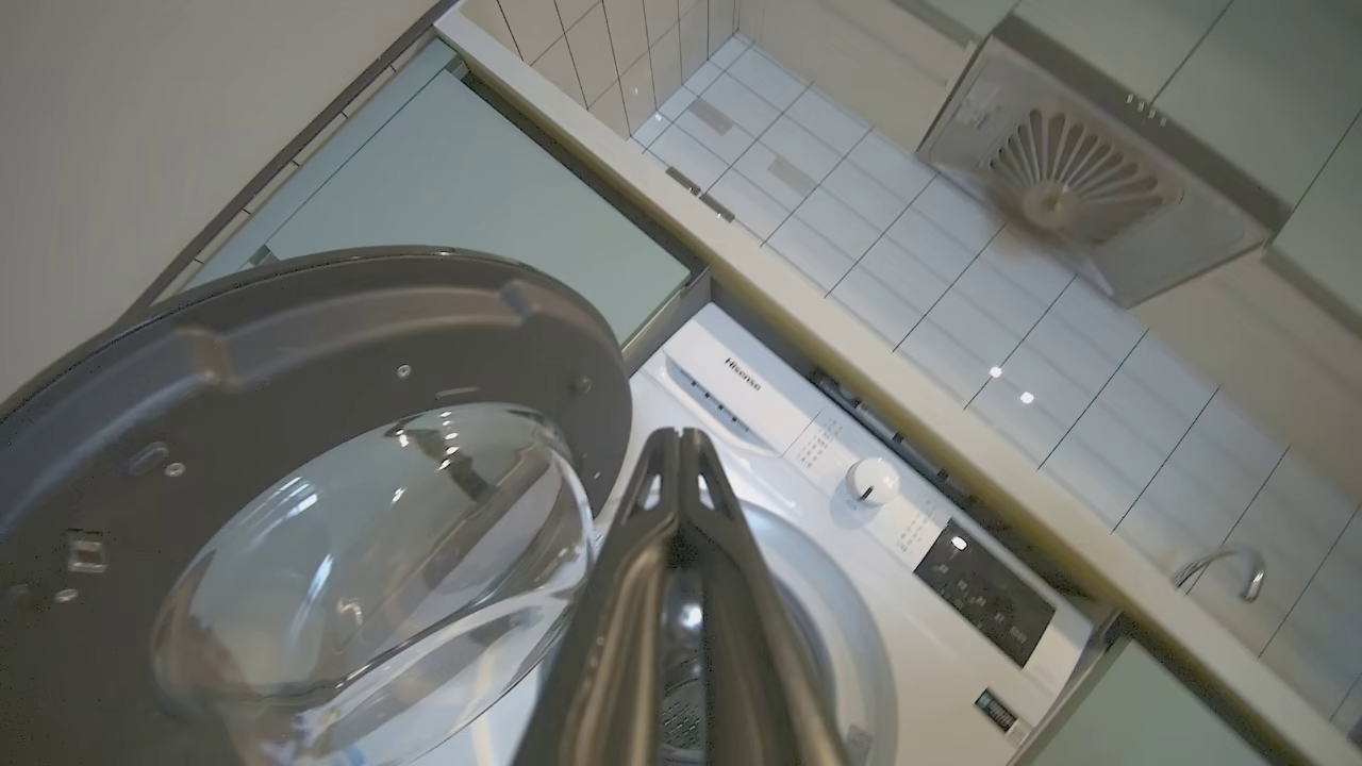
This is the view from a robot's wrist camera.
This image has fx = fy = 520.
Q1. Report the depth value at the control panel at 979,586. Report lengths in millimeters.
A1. Close to 532 millimeters.

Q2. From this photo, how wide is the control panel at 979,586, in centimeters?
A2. Around 7.0 centimeters, I'd say.

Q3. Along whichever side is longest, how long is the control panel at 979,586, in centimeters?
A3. Around 13.7 centimeters long.

